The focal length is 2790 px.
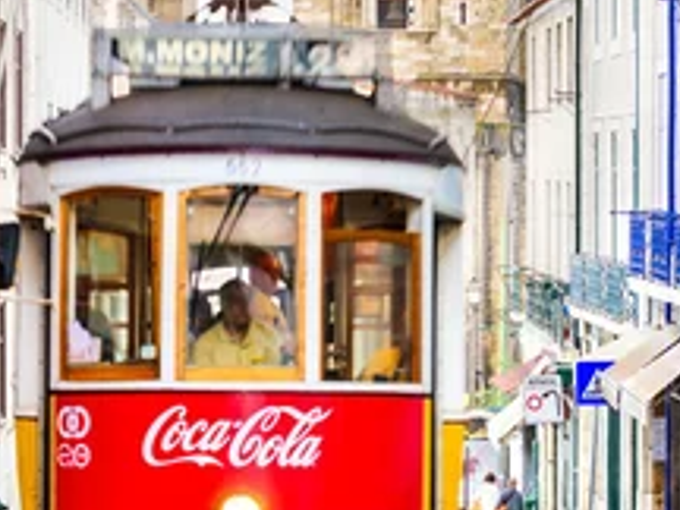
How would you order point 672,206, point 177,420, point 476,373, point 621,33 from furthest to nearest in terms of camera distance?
point 476,373 → point 621,33 → point 672,206 → point 177,420

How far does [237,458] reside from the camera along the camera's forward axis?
1384 cm

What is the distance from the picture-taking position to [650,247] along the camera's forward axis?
37390mm

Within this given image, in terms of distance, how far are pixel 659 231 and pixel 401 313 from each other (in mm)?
22796

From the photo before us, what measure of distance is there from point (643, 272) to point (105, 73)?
23.7 m

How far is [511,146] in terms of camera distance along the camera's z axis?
2801 inches

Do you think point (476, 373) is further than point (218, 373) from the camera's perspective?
Yes

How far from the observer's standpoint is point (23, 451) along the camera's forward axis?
1457 centimetres

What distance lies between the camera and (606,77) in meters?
45.4

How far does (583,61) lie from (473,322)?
2418 cm

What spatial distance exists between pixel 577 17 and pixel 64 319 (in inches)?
1422

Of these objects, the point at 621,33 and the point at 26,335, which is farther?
the point at 621,33

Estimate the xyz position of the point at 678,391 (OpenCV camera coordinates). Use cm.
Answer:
(443, 179, 3661)

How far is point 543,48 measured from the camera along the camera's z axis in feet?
184

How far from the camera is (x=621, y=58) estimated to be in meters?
43.6

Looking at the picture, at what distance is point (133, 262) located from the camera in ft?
45.8

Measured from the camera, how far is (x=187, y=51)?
15073mm

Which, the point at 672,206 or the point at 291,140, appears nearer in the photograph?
the point at 291,140

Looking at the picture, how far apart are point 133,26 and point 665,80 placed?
2372 centimetres

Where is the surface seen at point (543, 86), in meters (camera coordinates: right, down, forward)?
(4.05, -3.36, 55.69)

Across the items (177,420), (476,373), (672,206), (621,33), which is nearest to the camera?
(177,420)

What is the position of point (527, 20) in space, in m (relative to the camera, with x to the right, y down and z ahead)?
(3.97, -4.97, 59.08)

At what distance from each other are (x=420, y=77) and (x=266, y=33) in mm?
64421
